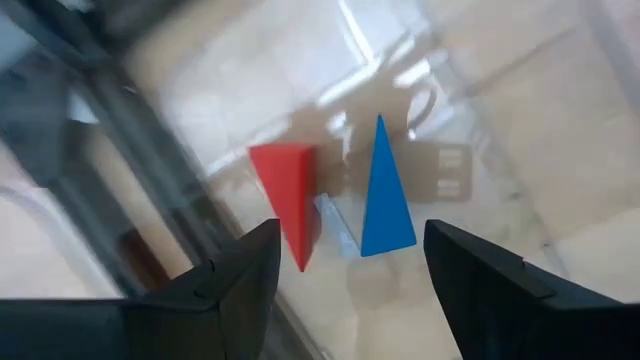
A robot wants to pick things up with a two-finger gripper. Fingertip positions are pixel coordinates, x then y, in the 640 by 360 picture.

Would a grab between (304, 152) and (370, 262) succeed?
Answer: No

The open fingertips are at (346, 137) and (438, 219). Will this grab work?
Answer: Yes

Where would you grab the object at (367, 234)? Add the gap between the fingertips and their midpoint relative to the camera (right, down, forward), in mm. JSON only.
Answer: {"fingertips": [[345, 176], [427, 181]], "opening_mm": 41, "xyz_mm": [32, -2, 165]}

